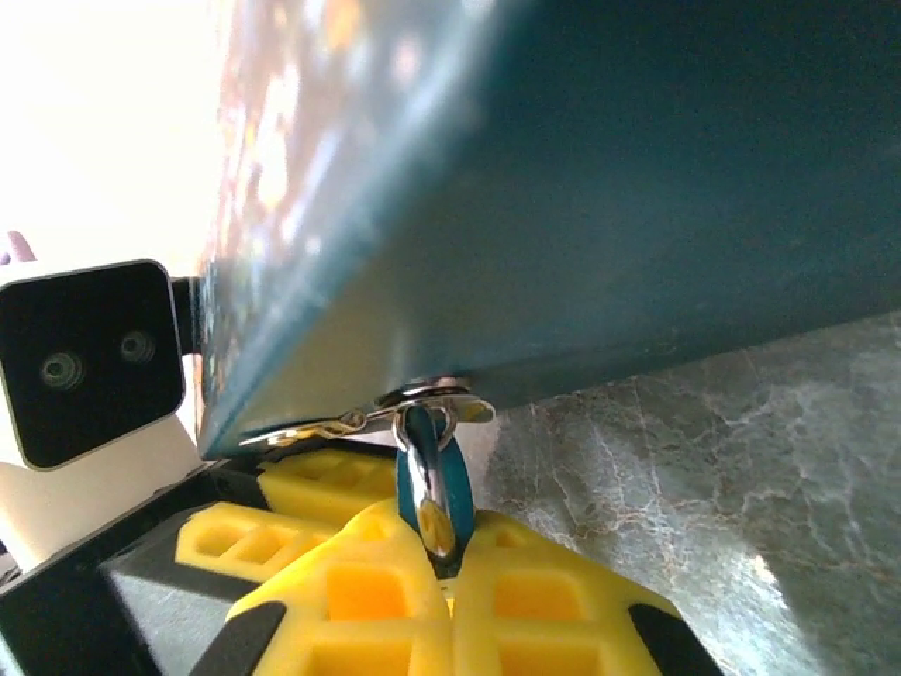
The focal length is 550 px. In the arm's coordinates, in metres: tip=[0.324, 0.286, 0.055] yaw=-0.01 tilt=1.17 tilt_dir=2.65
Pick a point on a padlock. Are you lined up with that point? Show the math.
Padlock: pixel (418, 486)
Where the gripper would land if lowered straight down: (626, 508)
Offset right in the picture ≈ 0.008 m (measured parallel to the ground, though from here the point appears left of the landing spot)
Offset up in the picture ≈ 0.013 m
Picture right, in the arm's axes = (cos(yaw), sin(yaw)) = (cos(-0.01), sin(-0.01)) = (1.000, -0.010)
Picture up, in the arm's axes = (-sin(yaw), cos(yaw)) = (0.010, 1.000)
Move = offset right × picture right + offset up × picture up = 0.008 × (1.000, -0.010) + 0.013 × (0.010, 1.000) = (0.008, 0.013) m
Goal = tip + move = (0.324, 0.286) + (0.008, 0.013) = (0.332, 0.299) m
Length of the move = √(0.008² + 0.013²) = 0.015 m
Lined up (within 0.02 m)? 0.015 < 0.02, so yes
